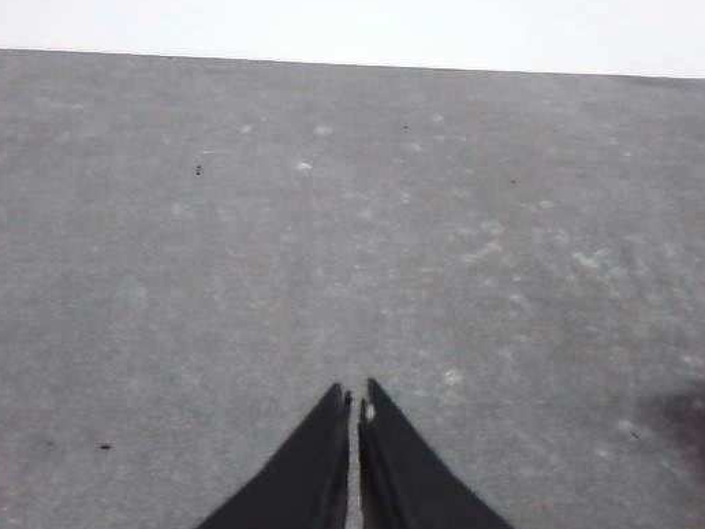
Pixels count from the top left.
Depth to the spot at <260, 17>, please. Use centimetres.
65.3 cm
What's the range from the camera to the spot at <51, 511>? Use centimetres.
22.5 cm
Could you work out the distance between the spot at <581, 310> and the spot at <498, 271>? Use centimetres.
5.2 cm
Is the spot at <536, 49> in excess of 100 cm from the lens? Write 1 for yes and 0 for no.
0
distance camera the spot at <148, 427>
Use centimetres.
25.8 cm
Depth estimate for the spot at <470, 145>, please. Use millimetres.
528 mm
